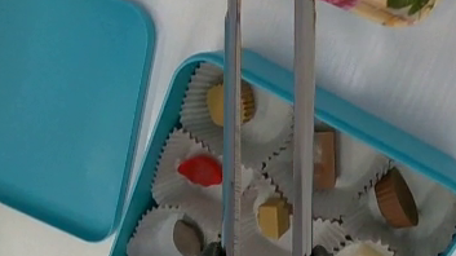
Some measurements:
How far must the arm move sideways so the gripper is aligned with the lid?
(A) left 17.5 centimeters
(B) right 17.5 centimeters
A
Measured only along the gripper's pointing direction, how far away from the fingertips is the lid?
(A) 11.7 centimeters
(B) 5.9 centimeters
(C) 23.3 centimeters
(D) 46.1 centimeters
C
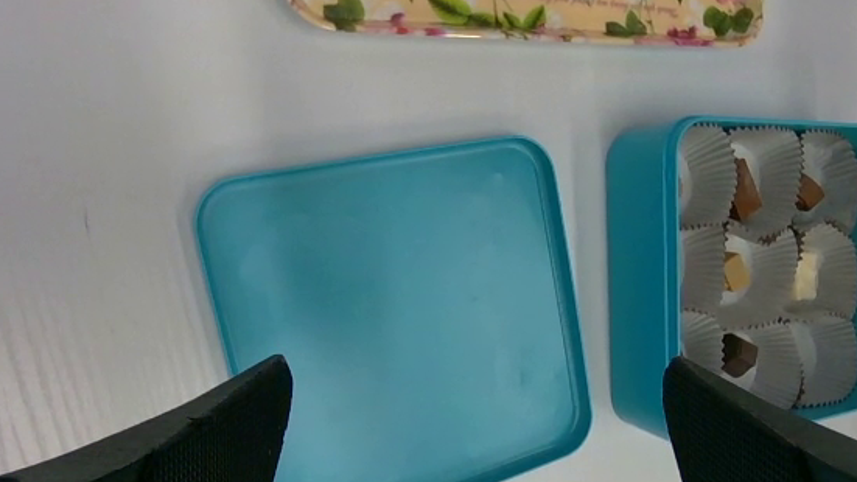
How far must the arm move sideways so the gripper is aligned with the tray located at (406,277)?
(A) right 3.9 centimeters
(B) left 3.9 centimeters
B
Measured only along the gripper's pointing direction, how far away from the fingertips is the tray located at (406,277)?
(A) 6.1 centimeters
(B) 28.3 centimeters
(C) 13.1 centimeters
C
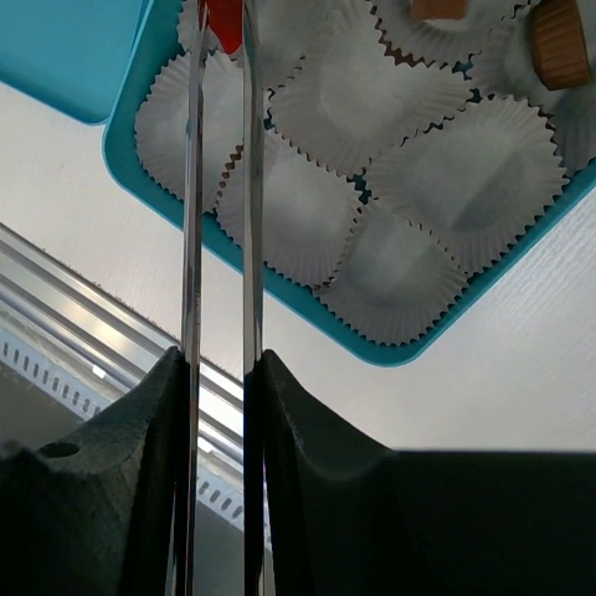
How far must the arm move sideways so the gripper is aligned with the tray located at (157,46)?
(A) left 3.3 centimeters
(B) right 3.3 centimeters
A
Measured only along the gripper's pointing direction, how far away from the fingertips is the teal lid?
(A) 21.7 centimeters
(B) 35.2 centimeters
A
